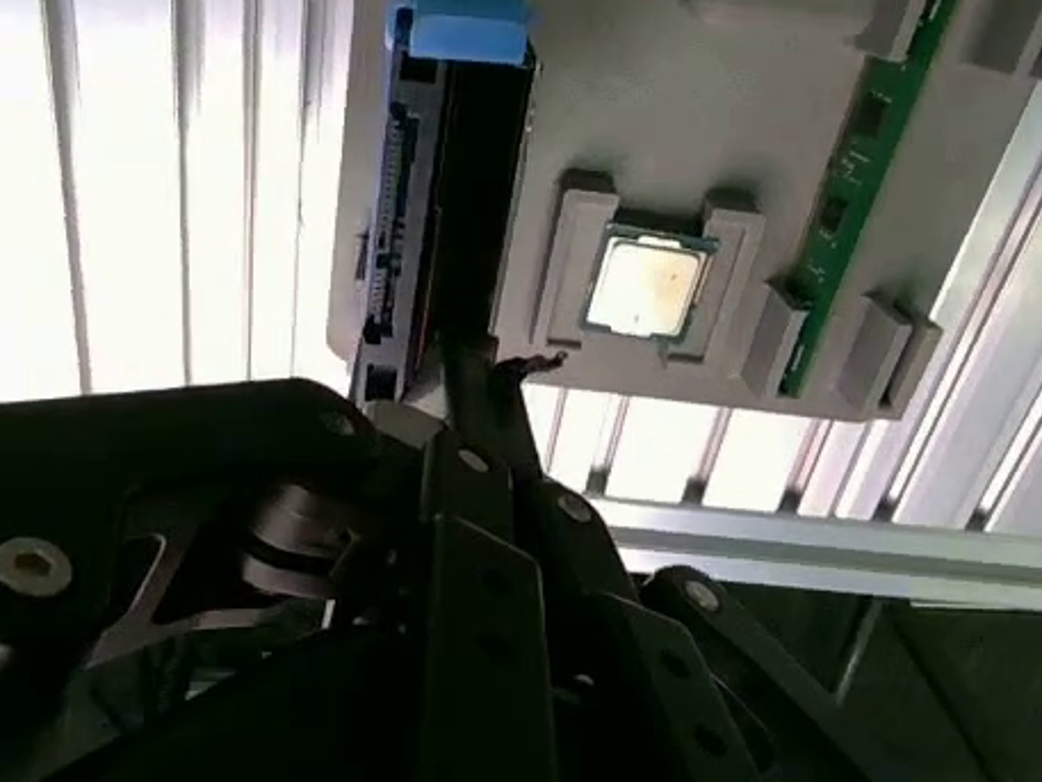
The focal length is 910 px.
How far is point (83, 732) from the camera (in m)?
0.077
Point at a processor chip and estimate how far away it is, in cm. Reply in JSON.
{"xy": [650, 288], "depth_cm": 29.4}
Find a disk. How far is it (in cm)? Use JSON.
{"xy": [404, 222], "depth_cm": 14.9}
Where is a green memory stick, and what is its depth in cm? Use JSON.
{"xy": [878, 131], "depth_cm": 25.9}
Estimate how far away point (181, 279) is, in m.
0.317
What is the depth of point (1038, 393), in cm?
33.0
